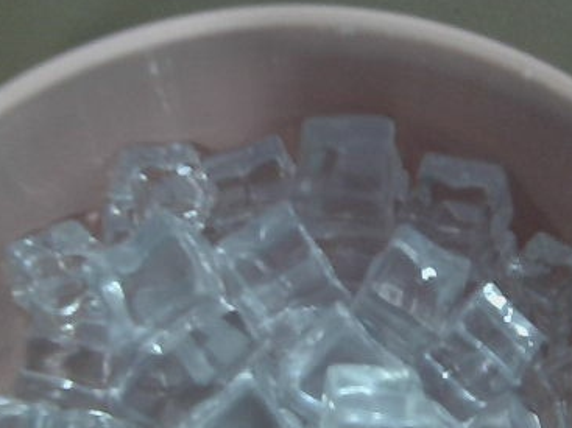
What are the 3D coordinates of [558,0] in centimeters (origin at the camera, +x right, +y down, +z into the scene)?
(8.3, -6.5, 21.7)

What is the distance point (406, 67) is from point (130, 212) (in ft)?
0.244

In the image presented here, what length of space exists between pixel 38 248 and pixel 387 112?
3.43 inches

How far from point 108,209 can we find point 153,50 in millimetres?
59

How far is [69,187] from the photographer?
169 millimetres

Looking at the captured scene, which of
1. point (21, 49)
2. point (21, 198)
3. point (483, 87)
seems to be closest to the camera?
point (483, 87)

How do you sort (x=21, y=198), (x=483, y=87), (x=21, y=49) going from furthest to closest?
(x=21, y=49) → (x=21, y=198) → (x=483, y=87)

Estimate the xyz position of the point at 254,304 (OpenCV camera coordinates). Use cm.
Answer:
(-0.7, 2.1, 17.1)

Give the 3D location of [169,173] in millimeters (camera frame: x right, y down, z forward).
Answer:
(-28, -10, 174)

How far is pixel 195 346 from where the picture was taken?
0.562 feet

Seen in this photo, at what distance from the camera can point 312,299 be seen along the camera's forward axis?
17.1 centimetres

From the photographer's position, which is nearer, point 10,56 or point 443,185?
point 443,185

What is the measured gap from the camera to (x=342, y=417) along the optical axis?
5.57 inches

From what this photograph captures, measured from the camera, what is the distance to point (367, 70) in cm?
14.2

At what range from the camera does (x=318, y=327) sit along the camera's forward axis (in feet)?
0.545

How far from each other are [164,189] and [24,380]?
0.058 meters

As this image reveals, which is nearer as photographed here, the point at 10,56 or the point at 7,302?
the point at 7,302

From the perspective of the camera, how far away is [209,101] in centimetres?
15.6

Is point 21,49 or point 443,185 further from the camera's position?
point 21,49

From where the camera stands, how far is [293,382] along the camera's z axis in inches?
6.28

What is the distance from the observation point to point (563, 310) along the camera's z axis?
0.175 metres
